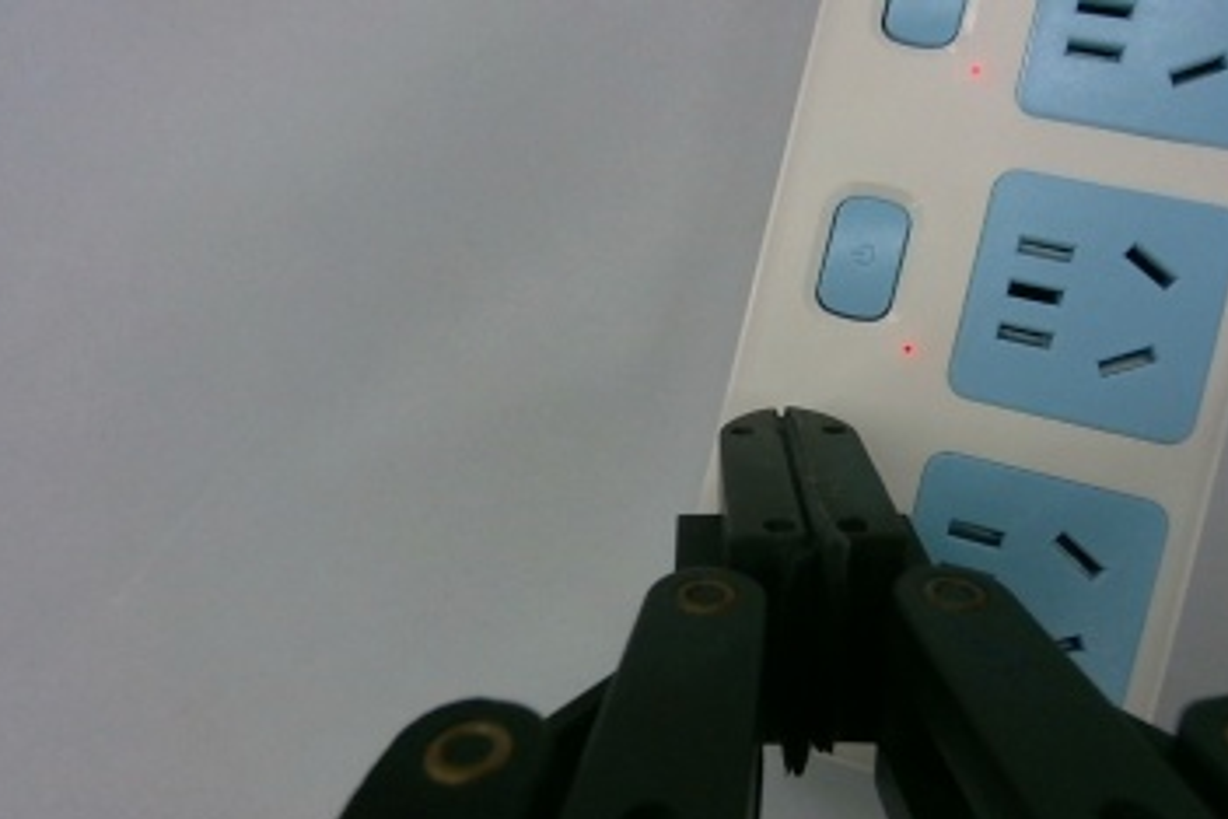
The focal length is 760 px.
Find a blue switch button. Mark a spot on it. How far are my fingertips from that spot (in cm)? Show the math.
Where the fingertips would meet: at (785, 470), depth ~ 11.4 cm
Blue switch button: at (862, 257), depth ~ 11.5 cm
Ahead = object depth - fingertip depth = 11.5 - 11.4 = 0.1 cm
Right of the fingertips ~ 1.2 cm
Down from the fingertips ~ -3.2 cm
Straight-line distance = sqrt(ahead**2 + right**2 + down**2) = sqrt(0.1**2 + 1.2**2 + (-3.2)**2) = 3.4 cm
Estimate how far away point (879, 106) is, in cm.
11.5
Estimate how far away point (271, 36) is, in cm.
16.8
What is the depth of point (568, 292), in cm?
15.4
